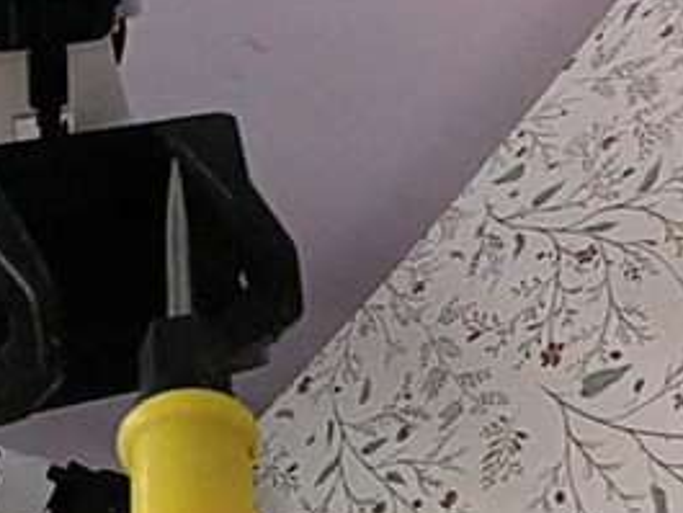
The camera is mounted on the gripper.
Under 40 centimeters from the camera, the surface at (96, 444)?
no
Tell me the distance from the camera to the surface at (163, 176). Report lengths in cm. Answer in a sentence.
From the viewpoint of this photo, the surface at (163, 176) is 21.5 centimeters away.
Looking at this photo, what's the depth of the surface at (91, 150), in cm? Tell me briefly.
The camera depth at the surface at (91, 150) is 20.6 centimeters.
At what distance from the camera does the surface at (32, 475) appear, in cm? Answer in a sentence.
From the lens, the surface at (32, 475) is about 50.6 centimeters away.
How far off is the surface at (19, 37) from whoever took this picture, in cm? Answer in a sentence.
The z-distance from the camera to the surface at (19, 37) is 20.5 centimeters.
